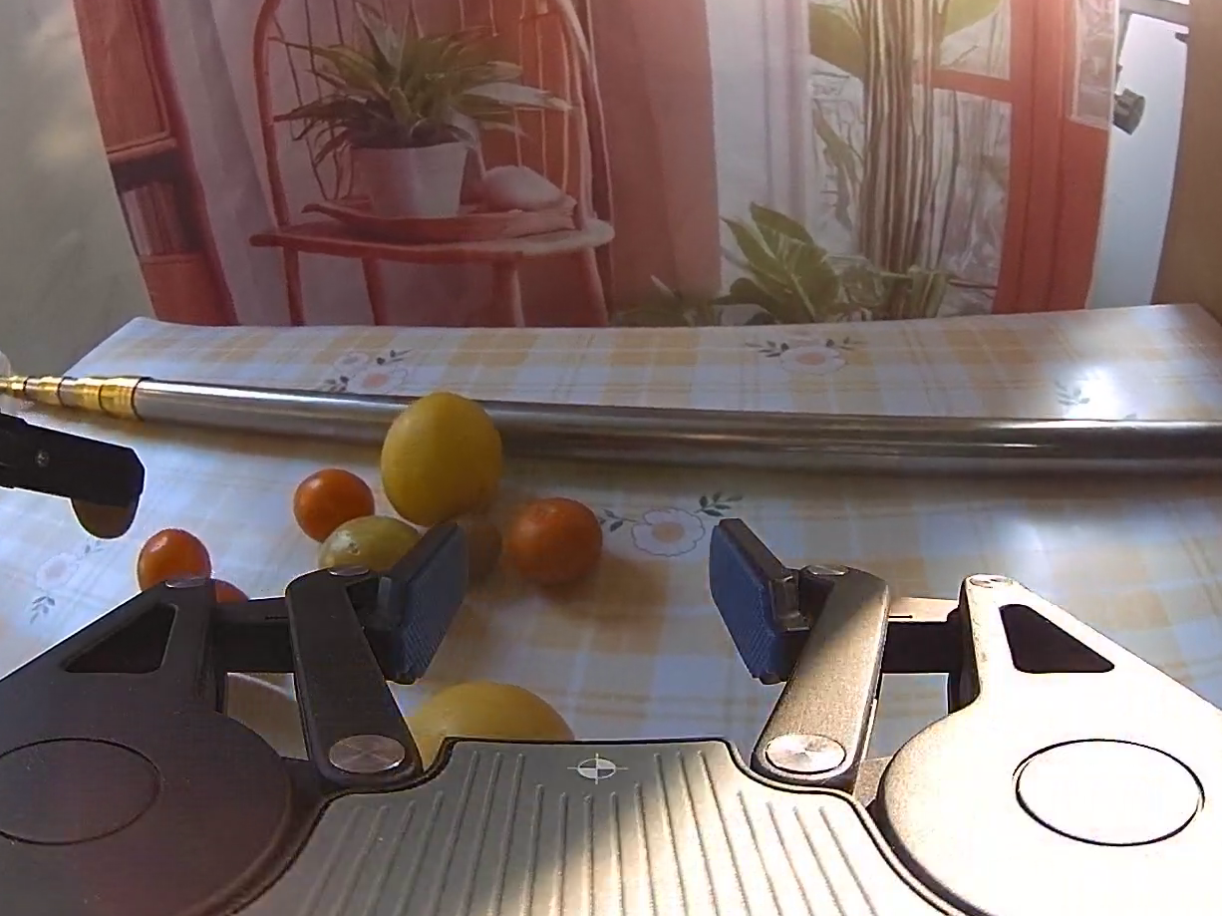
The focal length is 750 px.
Say someone nudges the lemon located at (375, 538) straight away from the middle of the picture. Would it slide left or right? left
If I poke the lemon located at (375, 538) on its right side, will it slide toward the centre of the photo? no
